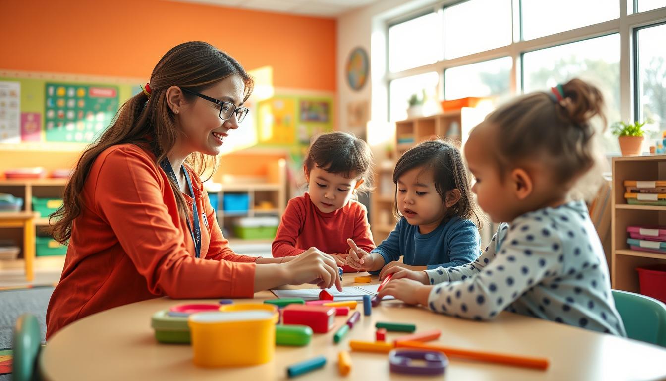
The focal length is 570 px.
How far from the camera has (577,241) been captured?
0.93m

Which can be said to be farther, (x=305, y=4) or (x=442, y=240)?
(x=305, y=4)

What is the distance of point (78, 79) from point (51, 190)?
1091 millimetres

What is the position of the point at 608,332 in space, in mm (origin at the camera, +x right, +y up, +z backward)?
(463, -238, -954)

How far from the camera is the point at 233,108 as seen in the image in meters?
1.49

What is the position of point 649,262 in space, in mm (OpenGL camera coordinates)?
(1808, -409, -3248)

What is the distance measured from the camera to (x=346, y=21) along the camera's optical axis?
6.30 meters

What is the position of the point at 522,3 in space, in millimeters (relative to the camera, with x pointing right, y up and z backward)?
(1502, 1483, -4504)

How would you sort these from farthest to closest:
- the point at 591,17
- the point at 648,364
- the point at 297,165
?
1. the point at 297,165
2. the point at 591,17
3. the point at 648,364

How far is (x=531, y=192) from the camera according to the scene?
97cm

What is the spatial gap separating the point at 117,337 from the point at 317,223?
46.1 inches

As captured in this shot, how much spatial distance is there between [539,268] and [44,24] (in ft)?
18.4

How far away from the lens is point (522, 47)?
445 centimetres

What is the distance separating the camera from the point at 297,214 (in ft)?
6.57

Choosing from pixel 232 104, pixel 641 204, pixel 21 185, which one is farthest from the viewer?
pixel 21 185

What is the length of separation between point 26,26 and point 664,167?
5.35m

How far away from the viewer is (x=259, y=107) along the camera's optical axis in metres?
6.11

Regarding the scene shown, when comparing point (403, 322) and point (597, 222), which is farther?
point (597, 222)

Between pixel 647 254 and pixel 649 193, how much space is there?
0.33 m

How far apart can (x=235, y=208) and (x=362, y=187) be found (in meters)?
3.71

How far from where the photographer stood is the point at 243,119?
66.7 inches

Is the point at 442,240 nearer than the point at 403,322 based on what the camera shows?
No

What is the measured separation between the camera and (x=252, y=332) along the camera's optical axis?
2.43 feet
